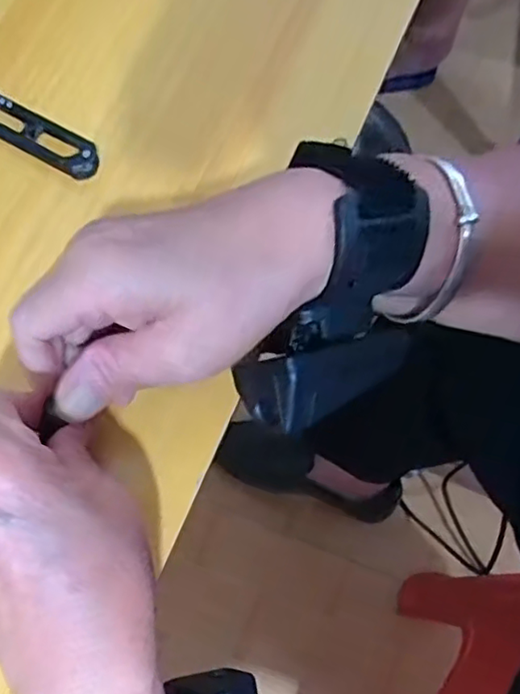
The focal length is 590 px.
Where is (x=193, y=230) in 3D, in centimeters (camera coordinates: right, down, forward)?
(-2.4, -3.4, 20.6)

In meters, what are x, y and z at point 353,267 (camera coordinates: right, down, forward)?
(0.027, -0.021, 0.220)

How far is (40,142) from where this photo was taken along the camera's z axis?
31.3cm

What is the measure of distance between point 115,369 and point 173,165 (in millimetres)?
136

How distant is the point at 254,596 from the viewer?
26.84 inches

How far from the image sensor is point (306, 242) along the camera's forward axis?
20.9 centimetres

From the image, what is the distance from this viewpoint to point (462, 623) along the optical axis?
544 mm

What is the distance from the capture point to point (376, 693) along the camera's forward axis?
641 millimetres

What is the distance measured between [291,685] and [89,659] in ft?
1.926

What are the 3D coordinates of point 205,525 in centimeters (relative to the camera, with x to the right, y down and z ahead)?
(-6.7, 22.4, 70.9)

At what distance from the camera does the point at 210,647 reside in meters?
0.633

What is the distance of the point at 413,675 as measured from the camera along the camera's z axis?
2.141 ft

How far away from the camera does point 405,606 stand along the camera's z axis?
0.660 m

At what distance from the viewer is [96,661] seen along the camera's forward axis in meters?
0.143
